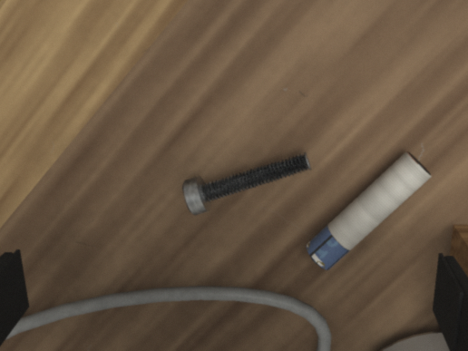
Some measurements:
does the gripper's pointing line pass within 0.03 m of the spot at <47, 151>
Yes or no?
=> no
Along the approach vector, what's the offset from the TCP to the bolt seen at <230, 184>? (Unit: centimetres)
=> 3.1 cm
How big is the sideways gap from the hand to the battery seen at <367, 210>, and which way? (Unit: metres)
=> right: 0.039 m
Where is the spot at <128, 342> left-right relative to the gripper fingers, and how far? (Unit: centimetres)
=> left: 4.0 cm
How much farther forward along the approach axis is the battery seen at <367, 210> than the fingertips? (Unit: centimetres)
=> 2.9 cm
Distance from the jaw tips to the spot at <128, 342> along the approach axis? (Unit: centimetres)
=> 3.7 cm
